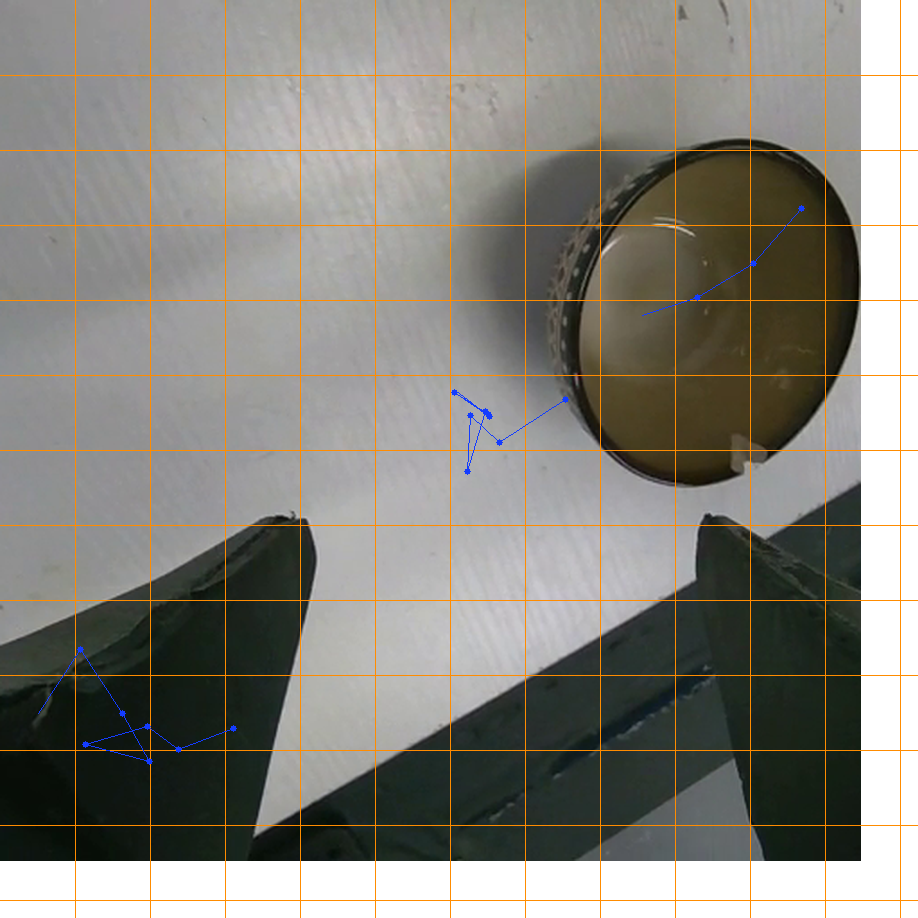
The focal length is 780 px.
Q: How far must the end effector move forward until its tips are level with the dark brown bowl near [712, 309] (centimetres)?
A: ~14.7 cm
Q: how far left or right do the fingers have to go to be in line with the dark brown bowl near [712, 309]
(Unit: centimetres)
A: right by 7.8 cm
